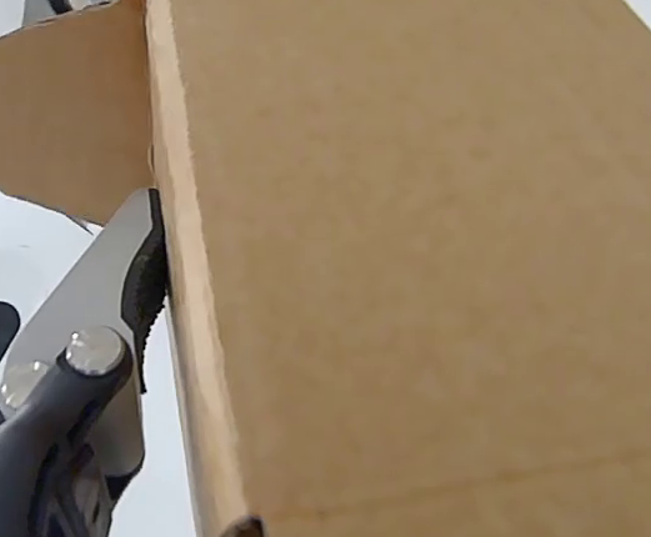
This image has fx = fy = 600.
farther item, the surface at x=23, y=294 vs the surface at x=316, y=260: the surface at x=23, y=294
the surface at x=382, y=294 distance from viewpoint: 67mm
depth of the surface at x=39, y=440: 73mm
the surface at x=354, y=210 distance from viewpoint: 72mm
